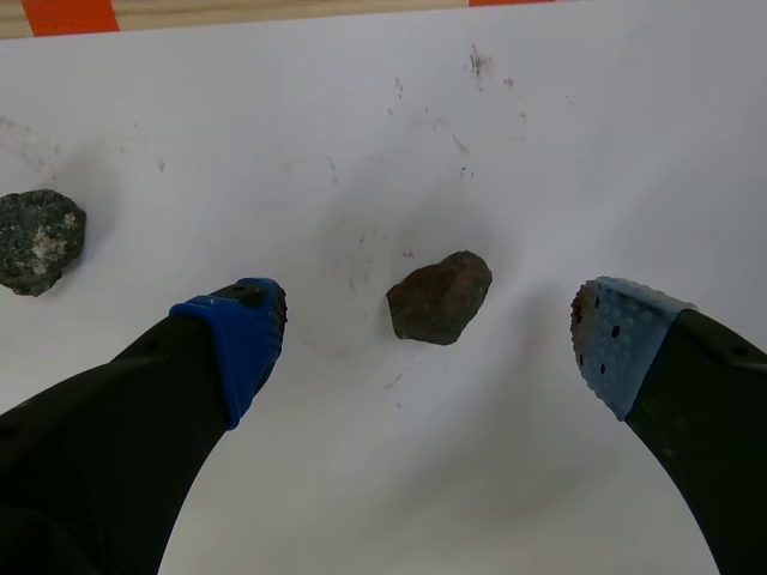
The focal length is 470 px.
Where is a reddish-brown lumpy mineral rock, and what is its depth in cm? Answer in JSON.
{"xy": [440, 298], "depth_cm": 11.7}
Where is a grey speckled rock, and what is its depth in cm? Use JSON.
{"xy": [38, 240], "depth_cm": 11.0}
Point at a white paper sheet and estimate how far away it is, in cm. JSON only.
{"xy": [563, 144], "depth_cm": 12.0}
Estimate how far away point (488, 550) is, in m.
0.174
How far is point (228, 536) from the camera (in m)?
0.168
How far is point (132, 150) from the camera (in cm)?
11.8
